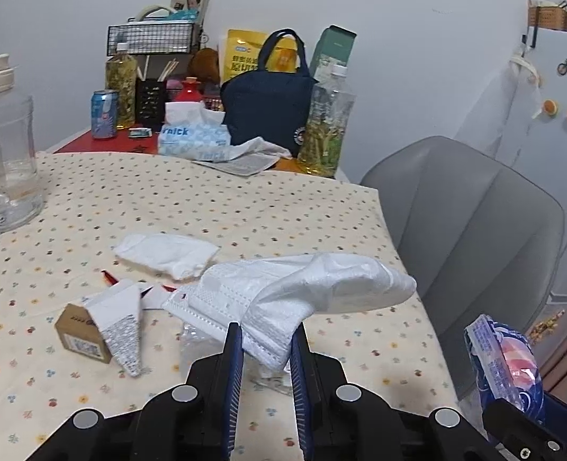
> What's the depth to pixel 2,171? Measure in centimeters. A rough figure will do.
29
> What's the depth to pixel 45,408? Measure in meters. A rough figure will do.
0.16
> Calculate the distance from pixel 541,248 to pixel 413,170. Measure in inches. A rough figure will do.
13
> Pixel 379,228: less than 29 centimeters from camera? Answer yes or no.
no
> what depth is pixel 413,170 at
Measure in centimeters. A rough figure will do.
68
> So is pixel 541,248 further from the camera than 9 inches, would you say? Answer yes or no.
yes
